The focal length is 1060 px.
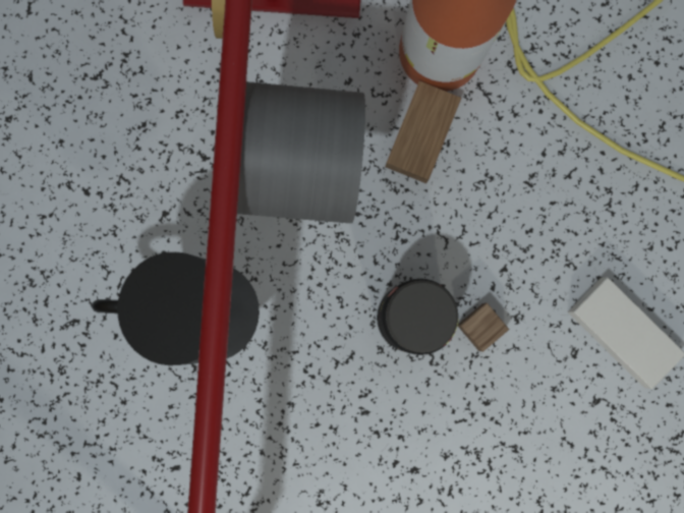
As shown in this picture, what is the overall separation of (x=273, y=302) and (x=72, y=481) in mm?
236

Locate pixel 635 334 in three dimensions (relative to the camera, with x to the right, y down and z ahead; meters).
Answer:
(0.257, 0.068, 0.923)

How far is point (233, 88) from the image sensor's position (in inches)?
25.75

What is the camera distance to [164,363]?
2.409ft

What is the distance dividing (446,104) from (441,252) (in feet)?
0.43

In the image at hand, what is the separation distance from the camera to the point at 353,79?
0.96 meters

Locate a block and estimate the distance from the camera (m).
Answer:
[422,132], 0.932 m

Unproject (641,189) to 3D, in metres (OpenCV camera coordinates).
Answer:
(0.272, -0.061, 0.958)

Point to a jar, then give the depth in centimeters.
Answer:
(417,317), 82.8 centimeters

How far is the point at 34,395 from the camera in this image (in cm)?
93.8

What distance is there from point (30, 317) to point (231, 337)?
0.871ft

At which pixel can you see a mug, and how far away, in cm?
(301, 153), 67.3 cm

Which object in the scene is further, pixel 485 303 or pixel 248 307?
pixel 485 303

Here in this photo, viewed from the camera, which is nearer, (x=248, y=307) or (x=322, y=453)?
(x=248, y=307)

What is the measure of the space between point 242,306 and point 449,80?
0.946 ft

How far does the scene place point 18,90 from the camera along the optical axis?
956 millimetres

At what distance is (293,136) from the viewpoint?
673 millimetres

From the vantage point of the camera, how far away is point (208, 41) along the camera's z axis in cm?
96.1

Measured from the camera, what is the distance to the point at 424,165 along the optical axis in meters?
0.93
